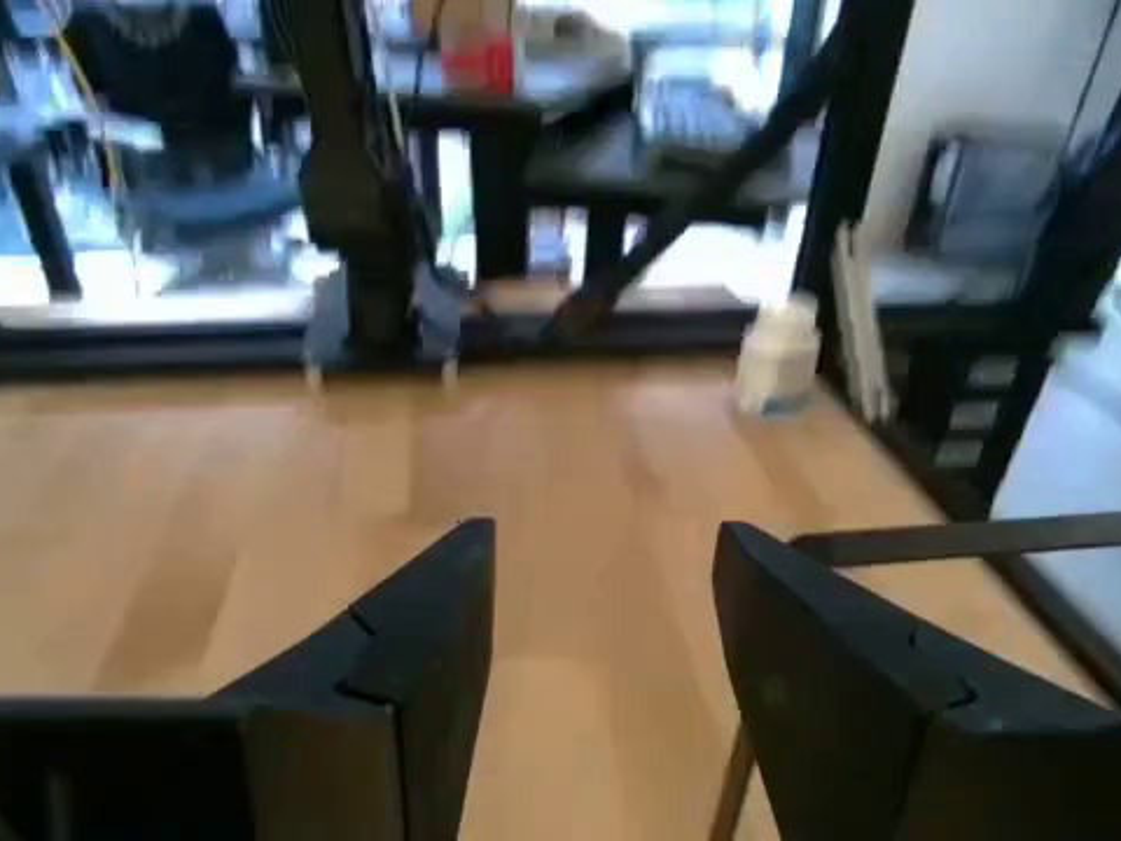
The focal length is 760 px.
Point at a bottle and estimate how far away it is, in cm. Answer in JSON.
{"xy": [781, 342], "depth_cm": 52.6}
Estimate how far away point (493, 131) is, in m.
0.888
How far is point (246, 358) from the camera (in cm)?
60.3
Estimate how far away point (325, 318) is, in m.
0.622
